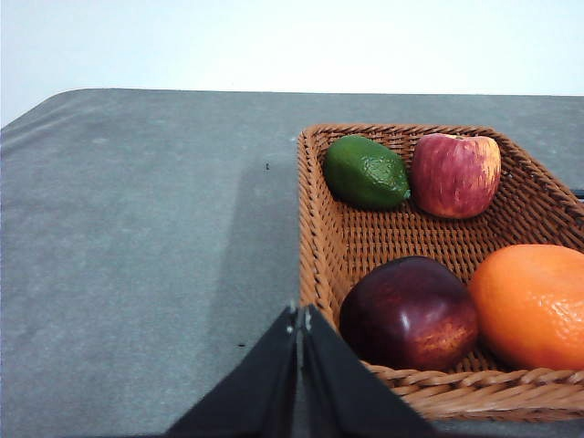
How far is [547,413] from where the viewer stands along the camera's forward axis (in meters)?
0.20

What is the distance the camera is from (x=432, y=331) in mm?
193

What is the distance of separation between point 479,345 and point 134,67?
2.152 feet

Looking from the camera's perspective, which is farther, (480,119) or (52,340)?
(480,119)

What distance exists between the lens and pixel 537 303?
0.670 feet

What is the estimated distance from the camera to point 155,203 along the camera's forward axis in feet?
1.30

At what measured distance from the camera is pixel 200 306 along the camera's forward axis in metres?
0.28

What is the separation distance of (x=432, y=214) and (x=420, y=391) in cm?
21.4

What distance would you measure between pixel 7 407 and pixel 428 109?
2.043ft

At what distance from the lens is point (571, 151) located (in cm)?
52.1

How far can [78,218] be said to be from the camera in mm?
369

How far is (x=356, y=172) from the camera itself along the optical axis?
35.0cm

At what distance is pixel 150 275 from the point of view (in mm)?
310

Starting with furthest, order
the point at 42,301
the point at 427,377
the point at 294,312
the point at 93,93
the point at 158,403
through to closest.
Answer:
the point at 93,93
the point at 42,301
the point at 158,403
the point at 427,377
the point at 294,312

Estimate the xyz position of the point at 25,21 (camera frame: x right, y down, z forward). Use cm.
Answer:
(-42.6, -30.1, 63.1)

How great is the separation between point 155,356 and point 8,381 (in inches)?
3.10

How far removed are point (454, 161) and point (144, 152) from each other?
0.35 meters

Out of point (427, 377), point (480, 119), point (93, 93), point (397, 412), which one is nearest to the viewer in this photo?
point (397, 412)

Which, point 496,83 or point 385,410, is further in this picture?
point 496,83

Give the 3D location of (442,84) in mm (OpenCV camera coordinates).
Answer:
(236, -229, 710)

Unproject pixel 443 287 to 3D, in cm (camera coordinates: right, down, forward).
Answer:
(6.9, 3.4, 20.6)

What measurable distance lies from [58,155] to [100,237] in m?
0.19

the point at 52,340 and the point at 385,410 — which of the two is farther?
the point at 52,340
